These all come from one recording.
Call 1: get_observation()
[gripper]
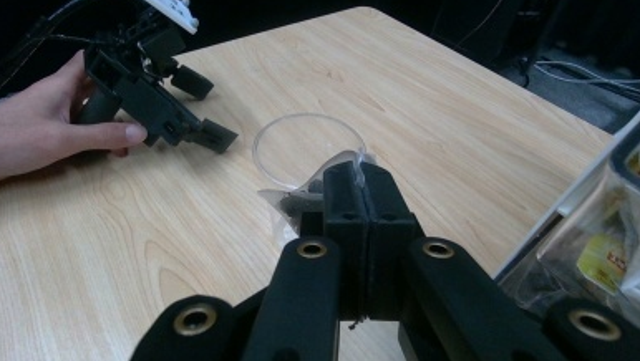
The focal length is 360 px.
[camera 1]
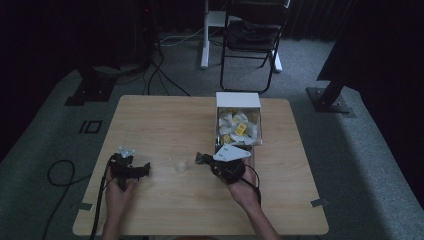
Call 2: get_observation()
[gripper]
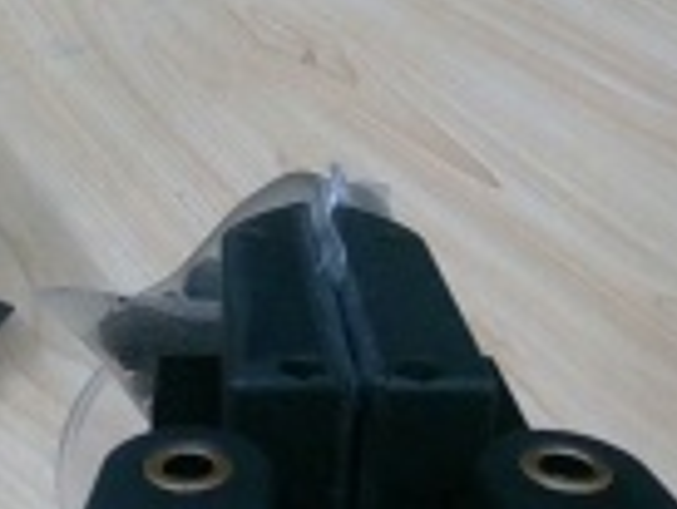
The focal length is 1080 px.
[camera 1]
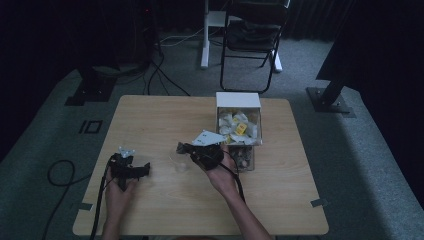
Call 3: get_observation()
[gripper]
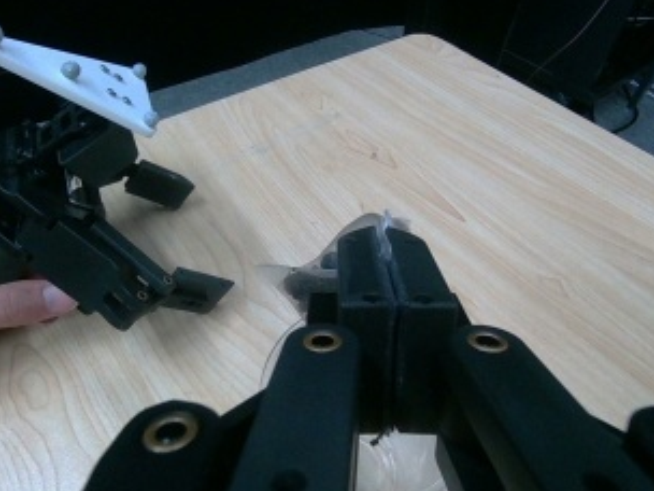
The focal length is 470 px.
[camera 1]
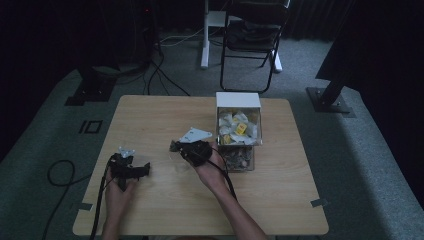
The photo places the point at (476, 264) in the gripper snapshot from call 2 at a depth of 35.1 centimetres.
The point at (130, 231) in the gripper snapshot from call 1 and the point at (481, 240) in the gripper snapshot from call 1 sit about 28.6 centimetres from each other.
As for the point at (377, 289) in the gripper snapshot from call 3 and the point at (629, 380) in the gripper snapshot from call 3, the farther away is the point at (629, 380) in the gripper snapshot from call 3.
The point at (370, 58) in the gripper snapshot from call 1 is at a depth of 49.2 centimetres.
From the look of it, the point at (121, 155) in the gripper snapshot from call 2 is 36.9 centimetres from the camera.
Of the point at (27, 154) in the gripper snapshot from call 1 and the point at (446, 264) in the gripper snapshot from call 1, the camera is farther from the point at (27, 154) in the gripper snapshot from call 1.
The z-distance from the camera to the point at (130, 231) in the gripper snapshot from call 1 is 28.2 centimetres.
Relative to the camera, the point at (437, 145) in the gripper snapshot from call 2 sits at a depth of 38.9 centimetres.
